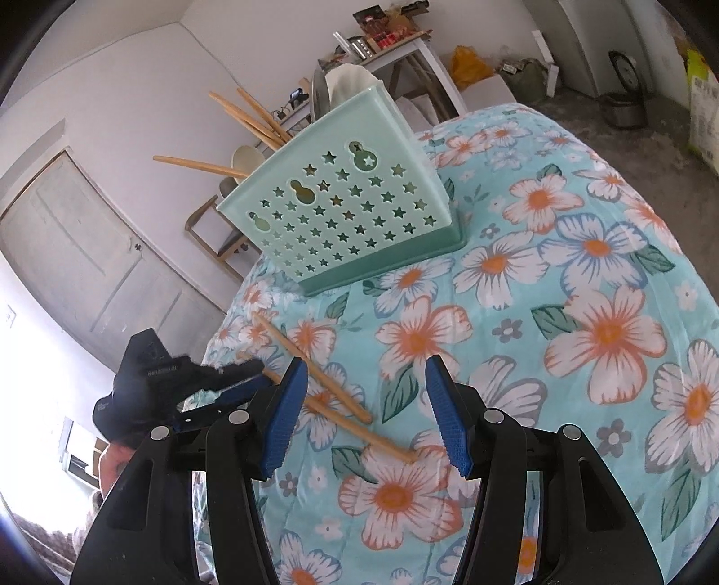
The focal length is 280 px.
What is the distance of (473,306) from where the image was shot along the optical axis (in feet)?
0.526

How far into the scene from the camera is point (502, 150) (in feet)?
0.758

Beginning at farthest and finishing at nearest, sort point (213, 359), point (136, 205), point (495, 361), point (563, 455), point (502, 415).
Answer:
1. point (136, 205)
2. point (213, 359)
3. point (495, 361)
4. point (502, 415)
5. point (563, 455)

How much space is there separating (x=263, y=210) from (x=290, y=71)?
88.20 inches

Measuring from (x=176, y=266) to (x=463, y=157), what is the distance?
1776mm

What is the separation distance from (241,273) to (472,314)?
1779mm

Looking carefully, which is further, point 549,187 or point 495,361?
point 549,187

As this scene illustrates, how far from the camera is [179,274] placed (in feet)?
4.918

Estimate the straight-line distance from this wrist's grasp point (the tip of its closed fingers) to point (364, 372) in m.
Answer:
0.049

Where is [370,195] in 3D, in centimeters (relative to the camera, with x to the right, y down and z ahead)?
(0.2, -7.0, 18.1)

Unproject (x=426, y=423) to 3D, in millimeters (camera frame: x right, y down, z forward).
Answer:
(31, 64, 130)

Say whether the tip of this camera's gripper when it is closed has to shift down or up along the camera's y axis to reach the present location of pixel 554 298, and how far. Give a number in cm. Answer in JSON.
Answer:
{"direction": "up", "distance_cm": 3.6}

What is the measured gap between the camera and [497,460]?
57 mm

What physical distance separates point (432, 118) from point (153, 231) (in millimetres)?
1804

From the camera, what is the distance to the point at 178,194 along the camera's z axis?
1420 mm

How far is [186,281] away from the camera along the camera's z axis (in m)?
1.537

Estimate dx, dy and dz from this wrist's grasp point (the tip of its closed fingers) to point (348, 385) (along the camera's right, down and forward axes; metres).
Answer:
(-0.014, 0.021, 0.047)

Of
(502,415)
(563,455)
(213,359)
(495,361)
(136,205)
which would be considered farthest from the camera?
(136,205)

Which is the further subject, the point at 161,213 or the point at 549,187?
the point at 161,213

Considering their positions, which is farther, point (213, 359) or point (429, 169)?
point (213, 359)

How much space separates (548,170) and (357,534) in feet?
0.954

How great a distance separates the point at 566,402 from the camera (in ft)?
0.309

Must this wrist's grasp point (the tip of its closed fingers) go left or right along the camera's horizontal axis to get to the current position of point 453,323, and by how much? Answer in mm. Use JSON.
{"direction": "right", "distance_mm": 51}

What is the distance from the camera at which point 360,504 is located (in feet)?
0.387

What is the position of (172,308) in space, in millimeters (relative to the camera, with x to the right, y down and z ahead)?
(-1259, 65, 1469)

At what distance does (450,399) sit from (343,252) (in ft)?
0.546

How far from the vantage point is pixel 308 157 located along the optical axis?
0.163 metres
